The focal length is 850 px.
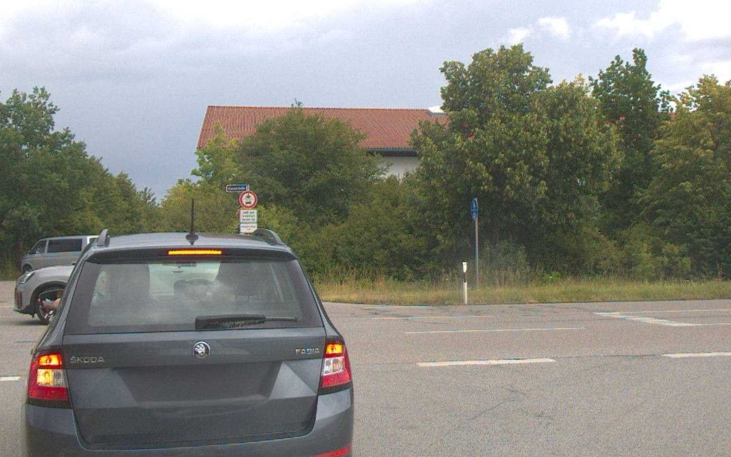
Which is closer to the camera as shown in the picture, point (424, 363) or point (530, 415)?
point (530, 415)

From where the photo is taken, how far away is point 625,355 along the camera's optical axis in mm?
10176

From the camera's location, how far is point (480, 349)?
1104 centimetres

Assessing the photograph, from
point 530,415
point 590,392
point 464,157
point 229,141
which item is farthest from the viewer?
point 229,141

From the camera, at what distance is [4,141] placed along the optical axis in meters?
41.9

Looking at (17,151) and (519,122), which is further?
(17,151)

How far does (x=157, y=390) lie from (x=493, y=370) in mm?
5940

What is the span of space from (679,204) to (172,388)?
106ft

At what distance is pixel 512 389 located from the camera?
8201 mm

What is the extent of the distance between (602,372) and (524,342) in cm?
267

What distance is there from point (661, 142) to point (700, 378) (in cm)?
2493

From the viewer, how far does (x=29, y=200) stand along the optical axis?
45.4 meters

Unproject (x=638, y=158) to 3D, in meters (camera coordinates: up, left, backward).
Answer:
(2.91, -11.83, -36.71)

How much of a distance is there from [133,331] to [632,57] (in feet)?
128

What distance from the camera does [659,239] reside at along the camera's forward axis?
32275mm

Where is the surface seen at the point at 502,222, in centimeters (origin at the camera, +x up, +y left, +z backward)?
(19, -481, -2998)

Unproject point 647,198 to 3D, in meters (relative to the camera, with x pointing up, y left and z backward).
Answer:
(1.10, -10.74, -32.31)

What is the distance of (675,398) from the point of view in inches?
299

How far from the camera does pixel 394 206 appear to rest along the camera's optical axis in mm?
36243

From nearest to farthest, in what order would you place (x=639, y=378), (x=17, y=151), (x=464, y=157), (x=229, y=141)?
(x=639, y=378) → (x=464, y=157) → (x=17, y=151) → (x=229, y=141)

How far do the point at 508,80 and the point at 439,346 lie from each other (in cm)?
2083

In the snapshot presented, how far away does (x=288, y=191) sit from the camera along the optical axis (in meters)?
35.5
